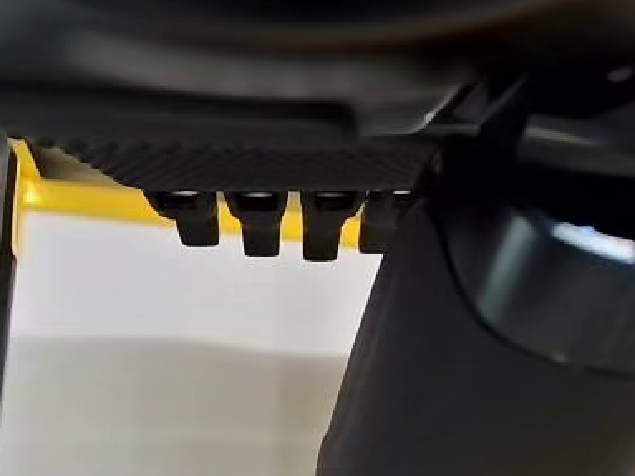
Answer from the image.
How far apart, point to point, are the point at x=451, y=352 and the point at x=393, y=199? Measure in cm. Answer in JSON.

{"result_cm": 4.8}

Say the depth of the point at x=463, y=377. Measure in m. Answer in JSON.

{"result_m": 0.062}

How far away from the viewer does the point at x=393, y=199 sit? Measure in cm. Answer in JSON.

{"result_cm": 10.5}

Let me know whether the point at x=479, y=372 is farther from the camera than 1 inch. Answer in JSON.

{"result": true}

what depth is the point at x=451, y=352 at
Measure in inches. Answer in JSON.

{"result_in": 2.4}

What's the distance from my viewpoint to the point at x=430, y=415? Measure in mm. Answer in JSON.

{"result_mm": 66}

